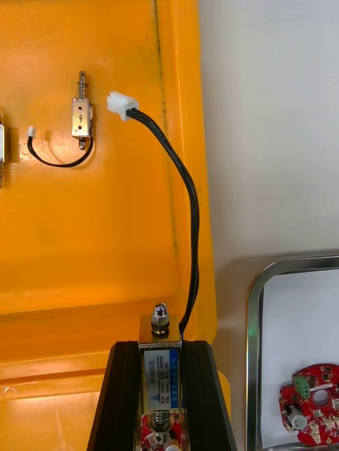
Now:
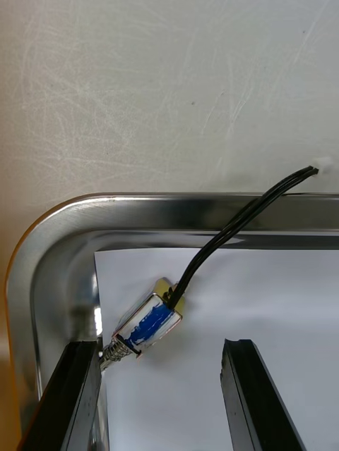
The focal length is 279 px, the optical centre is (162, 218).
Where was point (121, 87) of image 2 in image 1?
[276, 205]
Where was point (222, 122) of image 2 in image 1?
[317, 218]
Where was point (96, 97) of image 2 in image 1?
[265, 210]
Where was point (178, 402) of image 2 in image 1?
[295, 339]
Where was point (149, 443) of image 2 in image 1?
[281, 361]
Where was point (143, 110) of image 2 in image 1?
[285, 214]
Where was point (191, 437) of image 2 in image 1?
[300, 355]
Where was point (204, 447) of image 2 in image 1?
[306, 359]
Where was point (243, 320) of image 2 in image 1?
[324, 299]
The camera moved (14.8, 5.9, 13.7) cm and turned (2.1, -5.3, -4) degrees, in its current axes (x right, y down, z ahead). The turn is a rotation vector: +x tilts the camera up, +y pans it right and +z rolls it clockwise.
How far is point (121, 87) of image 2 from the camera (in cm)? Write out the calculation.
Same point in image 1: (276, 205)
Lens distortion: small
Without the rotation = (276, 205) rotated by (-2.1, 5.3, 4) degrees = (308, 224)
Shift in x = 308 - 121 = 187 px
Pixels from centre = 308 - 162 = 146 px
Depth = (focal length * move right - pixels from centre * move ahead) / shift = (279 * 14.8 - 146 * 13.7) / 187 = (4129.2 - 2000.2) / 187 = 2129 / 187 = 11.4 cm
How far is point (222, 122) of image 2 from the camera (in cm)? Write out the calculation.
Same point in image 1: (317, 218)
Lens distortion: small
Without the rotation = (317, 218) rotated by (-2.1, 5.3, 4) degrees = (352, 241)
Shift in x = 352 - 222 = 130 px
Pixels from centre = 352 - 162 = 190 px
Depth = (focal length * move right - pixels from centre * move ahead) / shift = (279 * 14.8 - 190 * 13.7) / 130 = (4129.2 - 2603) / 130 = 1526.2 / 130 = 11.7 cm
